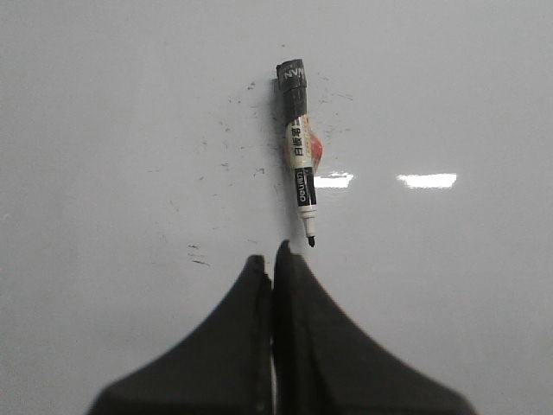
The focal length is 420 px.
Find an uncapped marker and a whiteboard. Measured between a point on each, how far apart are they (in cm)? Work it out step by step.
Uncapped marker: at (298, 156), depth: about 30.1 cm
Whiteboard: at (104, 130), depth: about 34.9 cm
Difference in the image plane: about 15.8 cm
Depth difference = 34.9 - 30.1 = 4.8 cm
Straight-line distance = sqrt(difference in the image plane^2 + depth difference^2) = sqrt(15.8^2 + 4.8^2) = 16.5 cm
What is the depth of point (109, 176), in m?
0.347
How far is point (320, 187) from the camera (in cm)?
34.0
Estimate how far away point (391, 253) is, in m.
0.335
